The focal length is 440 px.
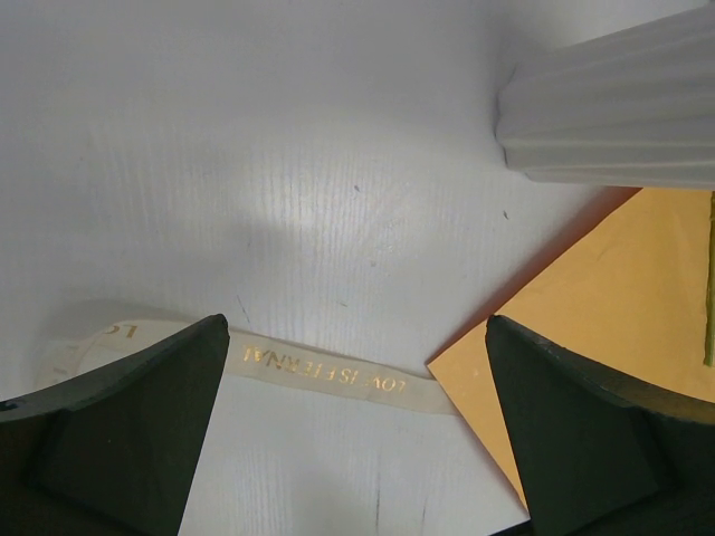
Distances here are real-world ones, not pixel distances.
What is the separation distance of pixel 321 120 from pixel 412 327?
137 millimetres

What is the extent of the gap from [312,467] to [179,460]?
0.179 meters

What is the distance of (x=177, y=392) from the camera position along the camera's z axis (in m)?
0.108

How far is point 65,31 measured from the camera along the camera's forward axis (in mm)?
177

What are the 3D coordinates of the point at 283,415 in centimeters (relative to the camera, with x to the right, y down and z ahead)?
(-4.5, 8.3, 25.7)

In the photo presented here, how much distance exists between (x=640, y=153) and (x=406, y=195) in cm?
11.8

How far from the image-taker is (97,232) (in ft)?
0.648

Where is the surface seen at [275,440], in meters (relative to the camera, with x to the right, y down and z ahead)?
(-0.050, 0.098, 0.258)

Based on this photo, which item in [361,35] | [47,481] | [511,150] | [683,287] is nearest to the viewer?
[47,481]

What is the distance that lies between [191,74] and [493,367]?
180 mm

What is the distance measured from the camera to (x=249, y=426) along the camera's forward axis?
0.817ft

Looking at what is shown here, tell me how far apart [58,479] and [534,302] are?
299 mm

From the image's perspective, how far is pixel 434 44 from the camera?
0.244 meters

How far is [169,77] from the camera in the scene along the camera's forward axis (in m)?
0.196

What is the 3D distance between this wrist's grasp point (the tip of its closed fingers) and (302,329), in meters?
0.106

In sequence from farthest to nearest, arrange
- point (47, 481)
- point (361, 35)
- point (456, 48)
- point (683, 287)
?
point (683, 287)
point (456, 48)
point (361, 35)
point (47, 481)

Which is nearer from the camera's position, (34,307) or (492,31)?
(34,307)

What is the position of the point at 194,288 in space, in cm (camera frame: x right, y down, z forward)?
(-8.3, 0.7, 22.1)

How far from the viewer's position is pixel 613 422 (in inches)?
2.91

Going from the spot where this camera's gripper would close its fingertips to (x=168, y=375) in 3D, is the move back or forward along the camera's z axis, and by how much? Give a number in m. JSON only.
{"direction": "back", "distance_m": 0.046}

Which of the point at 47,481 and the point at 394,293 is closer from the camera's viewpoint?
the point at 47,481

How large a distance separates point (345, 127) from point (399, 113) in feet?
0.110

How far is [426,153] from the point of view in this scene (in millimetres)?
257

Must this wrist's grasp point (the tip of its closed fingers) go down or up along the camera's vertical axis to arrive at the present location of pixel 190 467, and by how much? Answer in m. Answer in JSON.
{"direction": "down", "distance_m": 0.035}

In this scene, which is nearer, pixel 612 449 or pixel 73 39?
pixel 612 449

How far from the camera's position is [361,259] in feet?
0.838

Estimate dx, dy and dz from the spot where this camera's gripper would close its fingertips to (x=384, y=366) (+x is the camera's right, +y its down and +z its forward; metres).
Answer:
(0.018, 0.041, 0.129)
